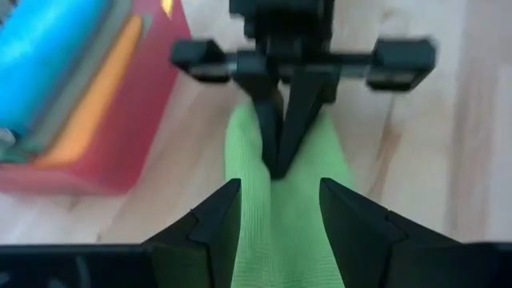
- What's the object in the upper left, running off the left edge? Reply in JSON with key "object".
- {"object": "red open box holding soft-looking colored items"}
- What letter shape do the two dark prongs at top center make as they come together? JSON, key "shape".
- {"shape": "V"}
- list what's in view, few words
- green cloth, red box with colored items, black grippers, wooden table
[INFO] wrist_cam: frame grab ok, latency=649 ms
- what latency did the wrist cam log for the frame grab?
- The logged latency was 649 ms.
- In this wrist-cam shot, is the red tray near 121,161 right of the fingers? True or false?
- False
